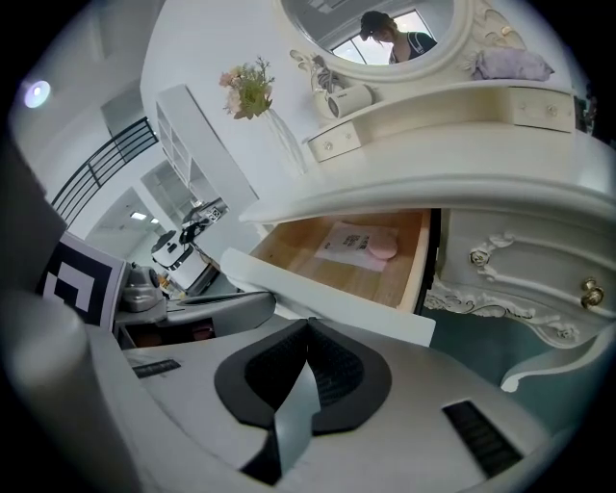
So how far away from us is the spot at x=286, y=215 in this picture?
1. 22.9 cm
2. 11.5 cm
1
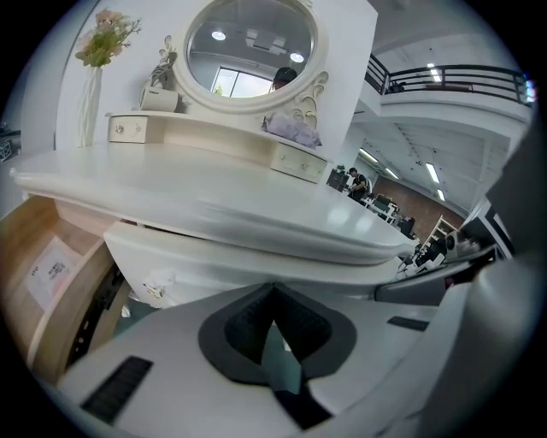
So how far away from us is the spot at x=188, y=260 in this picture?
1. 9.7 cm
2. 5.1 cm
1
